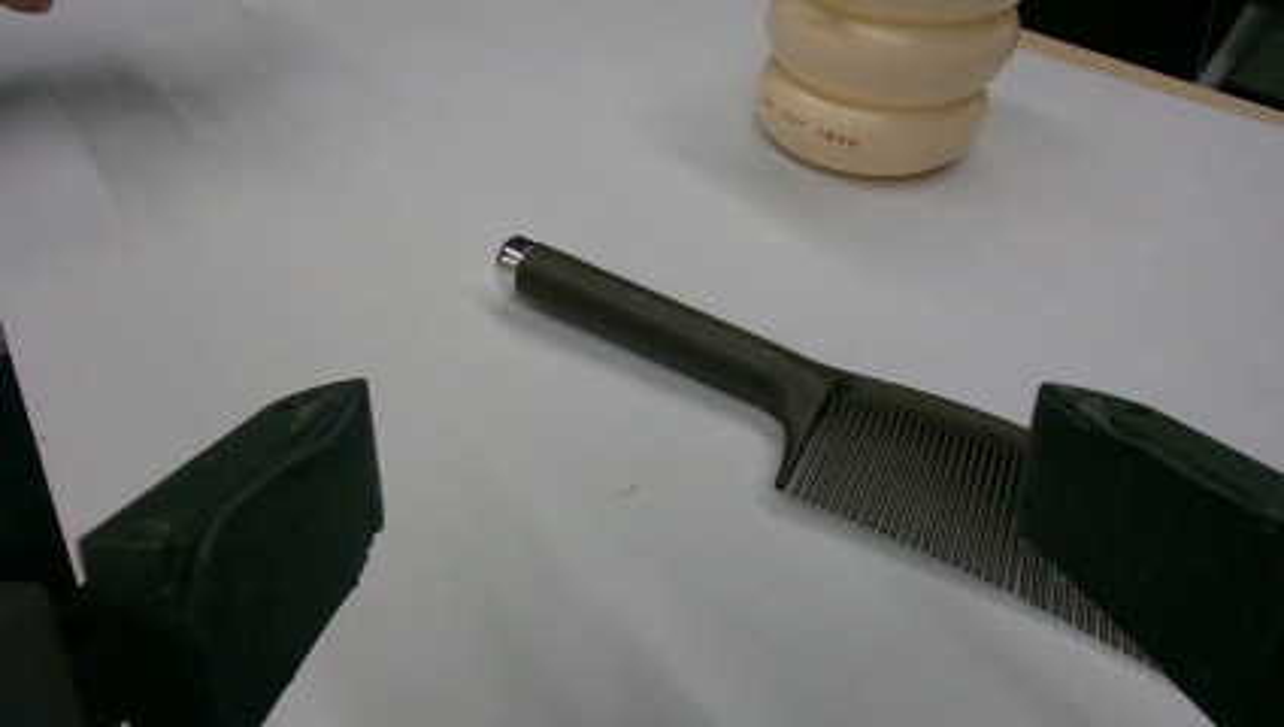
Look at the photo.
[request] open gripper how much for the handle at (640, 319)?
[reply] about 1.9 centimeters
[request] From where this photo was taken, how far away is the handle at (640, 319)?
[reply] about 20.2 centimeters
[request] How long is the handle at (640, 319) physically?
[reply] about 11.1 centimeters
